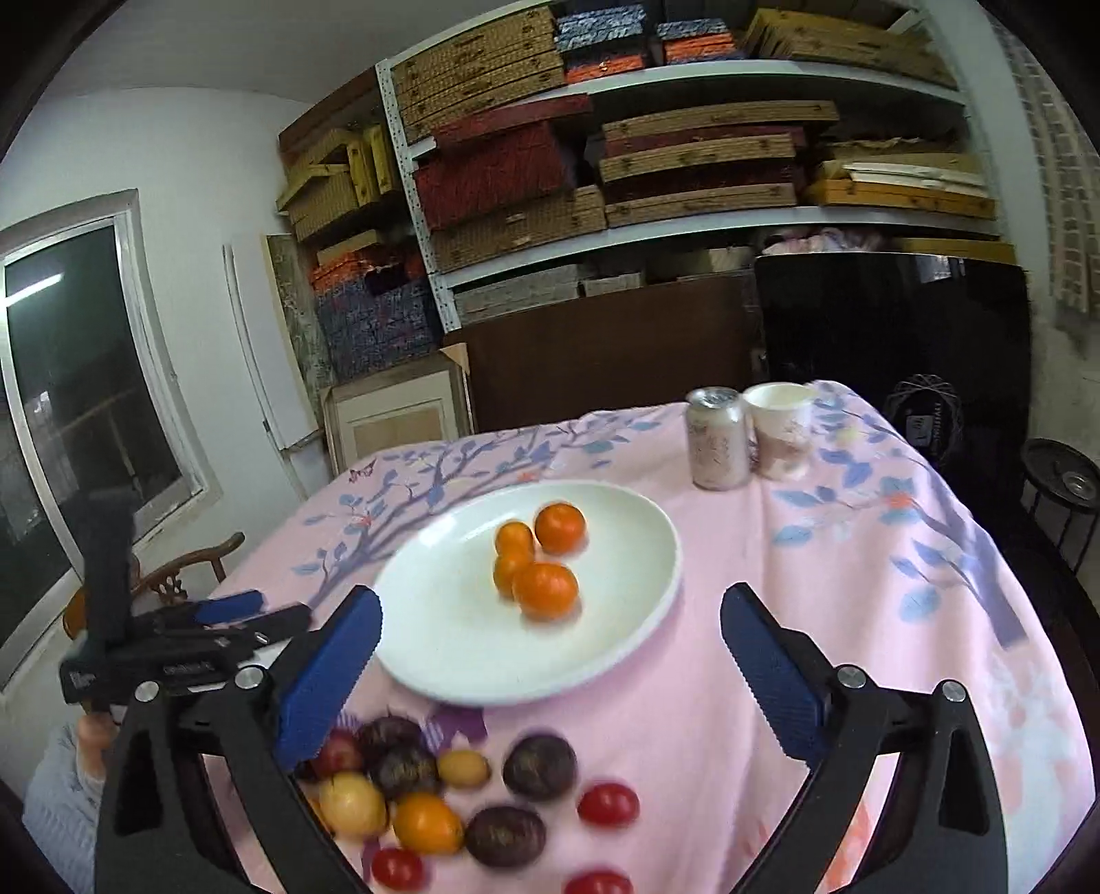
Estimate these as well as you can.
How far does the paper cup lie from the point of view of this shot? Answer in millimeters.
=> 348mm.
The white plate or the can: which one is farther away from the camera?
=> The can.
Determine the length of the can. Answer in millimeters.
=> 103mm.
